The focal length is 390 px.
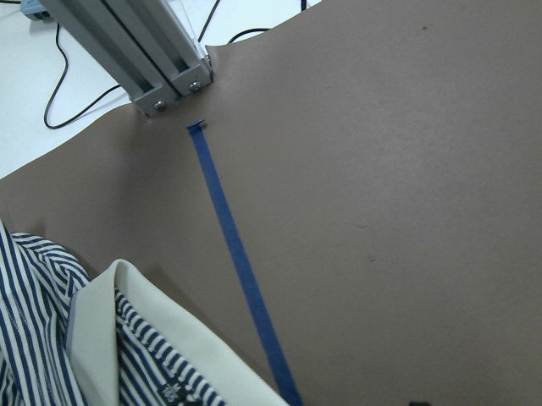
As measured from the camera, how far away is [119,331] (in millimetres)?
254

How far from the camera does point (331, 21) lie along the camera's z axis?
31.5 cm

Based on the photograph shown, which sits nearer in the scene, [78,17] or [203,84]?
[78,17]

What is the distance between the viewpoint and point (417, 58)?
0.276m

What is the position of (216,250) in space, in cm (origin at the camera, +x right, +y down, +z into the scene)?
(-3.7, 3.3, 26.3)

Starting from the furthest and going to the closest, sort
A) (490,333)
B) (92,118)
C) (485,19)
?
(92,118), (485,19), (490,333)

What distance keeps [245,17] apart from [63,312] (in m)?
0.412

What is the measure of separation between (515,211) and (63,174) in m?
0.338

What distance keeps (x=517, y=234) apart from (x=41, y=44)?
2.351ft

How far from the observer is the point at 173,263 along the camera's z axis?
27.0 centimetres

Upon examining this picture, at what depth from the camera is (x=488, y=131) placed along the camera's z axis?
0.239m

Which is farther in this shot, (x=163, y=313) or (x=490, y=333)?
(x=163, y=313)

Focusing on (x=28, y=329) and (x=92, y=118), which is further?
(x=92, y=118)

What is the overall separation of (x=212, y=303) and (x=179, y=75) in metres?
0.174

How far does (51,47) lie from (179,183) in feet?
1.606

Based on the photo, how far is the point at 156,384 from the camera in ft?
0.758

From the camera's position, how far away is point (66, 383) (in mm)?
242

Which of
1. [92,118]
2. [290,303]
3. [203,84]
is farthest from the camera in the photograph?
[92,118]

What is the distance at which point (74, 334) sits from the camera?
0.256 meters

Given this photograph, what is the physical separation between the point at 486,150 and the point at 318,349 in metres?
0.154

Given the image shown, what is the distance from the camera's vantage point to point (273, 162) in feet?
0.910

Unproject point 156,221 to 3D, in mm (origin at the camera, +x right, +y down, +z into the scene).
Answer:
(-85, 14, 288)

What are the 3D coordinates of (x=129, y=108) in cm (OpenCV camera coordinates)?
(-12.3, -8.0, 33.7)
